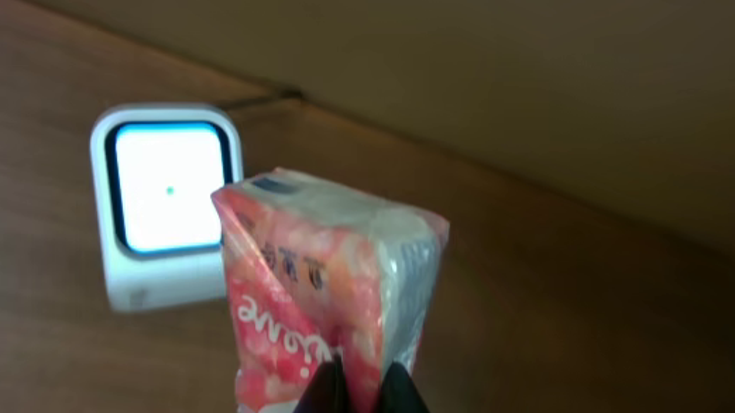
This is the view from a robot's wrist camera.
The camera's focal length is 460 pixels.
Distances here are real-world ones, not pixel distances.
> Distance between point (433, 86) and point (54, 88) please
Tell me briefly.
~299 mm
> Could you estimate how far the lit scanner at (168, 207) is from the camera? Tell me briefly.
Close to 285 mm.
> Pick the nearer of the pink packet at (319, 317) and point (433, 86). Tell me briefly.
The pink packet at (319, 317) sits closer.
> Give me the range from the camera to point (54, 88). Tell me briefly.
That's 346 mm.
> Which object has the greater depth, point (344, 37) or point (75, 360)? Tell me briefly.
The more distant is point (344, 37).
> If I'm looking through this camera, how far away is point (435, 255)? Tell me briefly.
Estimated at 93 mm.
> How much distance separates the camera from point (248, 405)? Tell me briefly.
Depth: 115 mm.
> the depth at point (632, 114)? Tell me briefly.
The depth is 387 mm.
